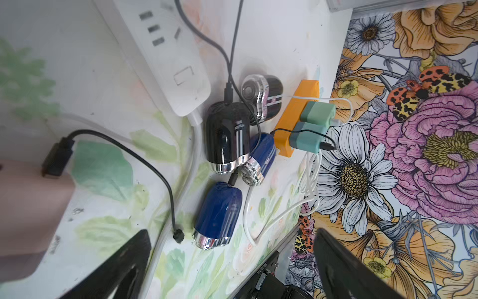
Width-wise, the blue shaver located at (219, 215) comes in at 48 millimeters.
From the camera's viewpoint, the farther of the black shaver located at (227, 137) and the orange socket block is the orange socket block.
The estimated depth of the white power strip from the camera is 108 millimeters.
From the white power strip located at (165, 51) to the orange socket block located at (294, 114) it is 250 millimeters.
